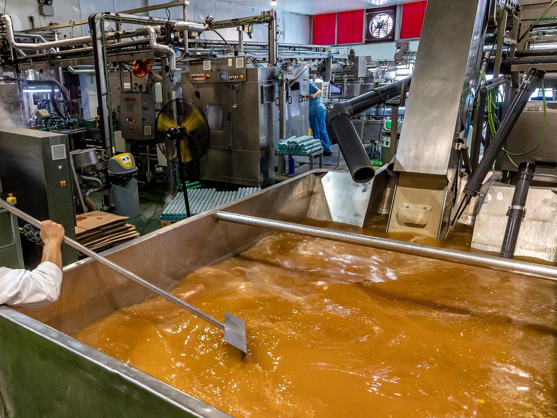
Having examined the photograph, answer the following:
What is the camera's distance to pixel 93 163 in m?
4.29

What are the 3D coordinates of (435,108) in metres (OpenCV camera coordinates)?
(0.71, -0.48, 2.29)

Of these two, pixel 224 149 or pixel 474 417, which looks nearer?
pixel 474 417

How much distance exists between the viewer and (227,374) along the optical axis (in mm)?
1393

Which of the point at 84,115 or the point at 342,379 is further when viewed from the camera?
the point at 84,115

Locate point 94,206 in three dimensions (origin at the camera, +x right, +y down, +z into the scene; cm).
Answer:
(-195, -3, 437)

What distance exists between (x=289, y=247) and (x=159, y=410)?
163cm

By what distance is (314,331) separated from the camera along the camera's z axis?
1.64m

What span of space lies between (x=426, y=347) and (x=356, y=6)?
1507 centimetres

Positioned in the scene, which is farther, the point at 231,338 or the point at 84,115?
the point at 84,115

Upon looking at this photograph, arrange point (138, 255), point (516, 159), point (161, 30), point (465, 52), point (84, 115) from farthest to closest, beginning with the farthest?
1. point (84, 115)
2. point (161, 30)
3. point (516, 159)
4. point (465, 52)
5. point (138, 255)

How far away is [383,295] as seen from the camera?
1.93 metres

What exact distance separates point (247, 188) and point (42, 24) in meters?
4.94

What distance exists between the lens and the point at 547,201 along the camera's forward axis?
2425 millimetres

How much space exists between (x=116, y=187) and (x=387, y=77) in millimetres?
8765

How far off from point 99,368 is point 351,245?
5.60ft

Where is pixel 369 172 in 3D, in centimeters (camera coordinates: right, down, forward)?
(37, -16, 201)

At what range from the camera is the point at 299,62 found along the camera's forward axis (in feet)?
26.8

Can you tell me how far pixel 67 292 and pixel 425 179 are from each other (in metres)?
1.71

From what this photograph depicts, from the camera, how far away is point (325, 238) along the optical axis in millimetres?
2213

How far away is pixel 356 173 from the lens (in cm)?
206

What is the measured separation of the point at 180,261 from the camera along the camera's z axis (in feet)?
6.35

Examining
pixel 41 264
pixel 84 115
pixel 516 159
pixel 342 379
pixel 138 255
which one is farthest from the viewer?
pixel 84 115
